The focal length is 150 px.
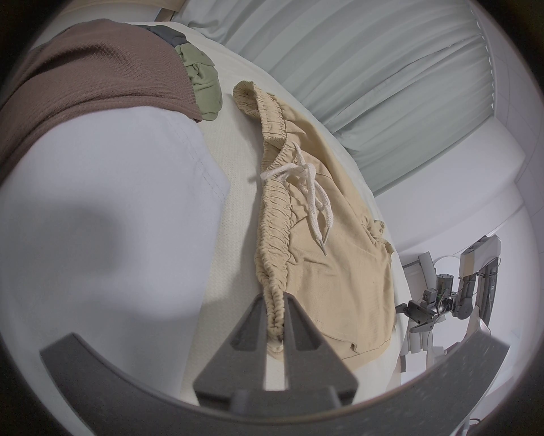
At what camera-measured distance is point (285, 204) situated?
0.133 metres

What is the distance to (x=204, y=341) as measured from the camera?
0.059 metres

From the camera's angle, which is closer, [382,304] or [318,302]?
[318,302]

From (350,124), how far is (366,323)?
1.497 metres

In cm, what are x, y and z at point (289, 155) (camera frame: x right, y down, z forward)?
(1.8, -6.4, 14.2)

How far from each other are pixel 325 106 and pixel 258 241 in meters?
1.357

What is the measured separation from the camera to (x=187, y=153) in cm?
7.0

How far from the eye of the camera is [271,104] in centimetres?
15.8

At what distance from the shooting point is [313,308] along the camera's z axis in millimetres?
100

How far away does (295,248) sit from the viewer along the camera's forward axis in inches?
4.71

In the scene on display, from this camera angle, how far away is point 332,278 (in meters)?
0.134

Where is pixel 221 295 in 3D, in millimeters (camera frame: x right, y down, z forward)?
(-29, 44, 76)

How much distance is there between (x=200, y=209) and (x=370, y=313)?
252mm

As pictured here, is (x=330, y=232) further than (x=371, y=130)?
No

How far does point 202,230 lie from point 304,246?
0.287ft

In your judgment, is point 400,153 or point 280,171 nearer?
point 280,171

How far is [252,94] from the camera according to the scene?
184 millimetres

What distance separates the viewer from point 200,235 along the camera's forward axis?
7.5cm

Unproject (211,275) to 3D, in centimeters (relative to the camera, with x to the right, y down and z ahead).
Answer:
(-3.6, 3.3, 8.0)

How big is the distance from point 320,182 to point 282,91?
2.597 feet

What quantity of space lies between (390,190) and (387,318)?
2138mm

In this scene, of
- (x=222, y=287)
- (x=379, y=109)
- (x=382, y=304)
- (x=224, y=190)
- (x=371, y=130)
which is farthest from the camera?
(x=371, y=130)

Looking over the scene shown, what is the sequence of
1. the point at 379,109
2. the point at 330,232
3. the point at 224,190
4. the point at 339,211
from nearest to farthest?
the point at 224,190 < the point at 330,232 < the point at 339,211 < the point at 379,109
